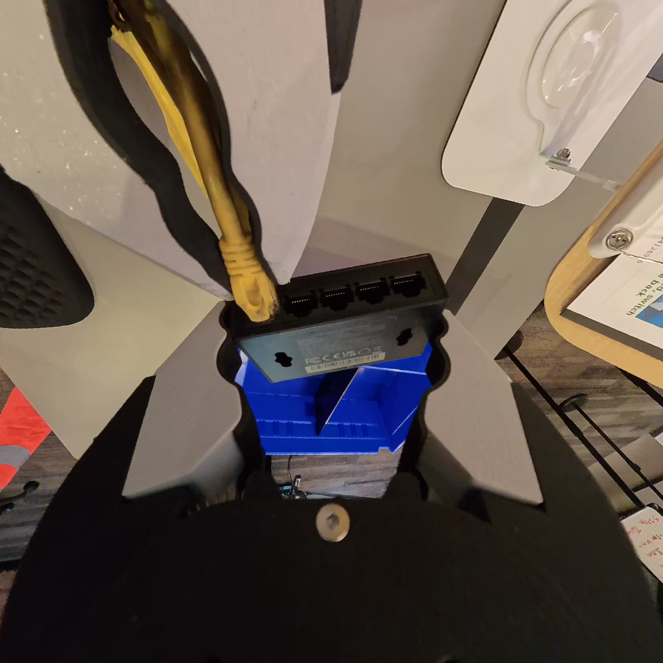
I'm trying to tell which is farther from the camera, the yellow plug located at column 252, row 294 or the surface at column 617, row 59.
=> The surface at column 617, row 59.
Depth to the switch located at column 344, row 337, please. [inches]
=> 4.6 in.
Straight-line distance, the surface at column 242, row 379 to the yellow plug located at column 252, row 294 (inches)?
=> 12.2 in.
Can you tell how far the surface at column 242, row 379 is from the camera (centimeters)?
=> 37.7 cm.
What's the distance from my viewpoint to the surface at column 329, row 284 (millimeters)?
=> 113 mm.
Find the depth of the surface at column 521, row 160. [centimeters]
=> 29.3 cm.
